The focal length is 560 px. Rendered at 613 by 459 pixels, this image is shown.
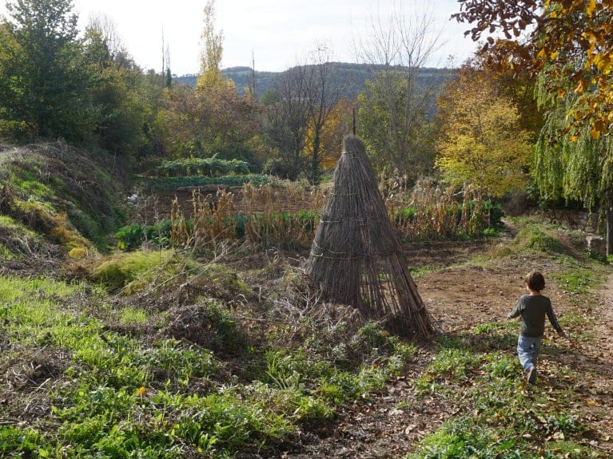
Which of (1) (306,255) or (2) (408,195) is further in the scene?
(2) (408,195)

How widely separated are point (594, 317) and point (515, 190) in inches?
621

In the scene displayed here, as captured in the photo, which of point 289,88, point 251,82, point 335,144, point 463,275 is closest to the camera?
point 463,275

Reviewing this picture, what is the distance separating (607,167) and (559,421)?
34.9ft

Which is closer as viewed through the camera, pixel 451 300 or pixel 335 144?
pixel 451 300

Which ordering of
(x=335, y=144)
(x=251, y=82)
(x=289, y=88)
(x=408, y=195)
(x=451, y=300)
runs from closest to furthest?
(x=451, y=300) → (x=408, y=195) → (x=289, y=88) → (x=335, y=144) → (x=251, y=82)

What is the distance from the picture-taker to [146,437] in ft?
11.9

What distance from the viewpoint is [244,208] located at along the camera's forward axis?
13.7 metres

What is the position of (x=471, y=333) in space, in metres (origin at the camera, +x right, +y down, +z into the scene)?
(2.04, 1.29, 7.10)

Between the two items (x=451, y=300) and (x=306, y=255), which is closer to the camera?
(x=451, y=300)

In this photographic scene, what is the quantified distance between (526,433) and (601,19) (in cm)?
428

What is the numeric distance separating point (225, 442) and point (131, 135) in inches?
833

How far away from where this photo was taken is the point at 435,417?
4737 millimetres

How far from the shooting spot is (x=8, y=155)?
13.4 m

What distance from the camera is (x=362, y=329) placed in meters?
6.34

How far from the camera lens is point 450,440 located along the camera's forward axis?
380 centimetres

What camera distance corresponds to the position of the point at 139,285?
21.5ft

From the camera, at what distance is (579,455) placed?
408 centimetres

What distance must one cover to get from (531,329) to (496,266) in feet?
21.7

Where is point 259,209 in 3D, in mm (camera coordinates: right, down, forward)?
(-1184, -501, 13825)

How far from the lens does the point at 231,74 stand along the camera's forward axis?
2989 inches

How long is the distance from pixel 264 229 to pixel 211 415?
867 centimetres

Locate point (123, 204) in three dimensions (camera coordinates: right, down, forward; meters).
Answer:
(-5.59, -0.76, 16.77)
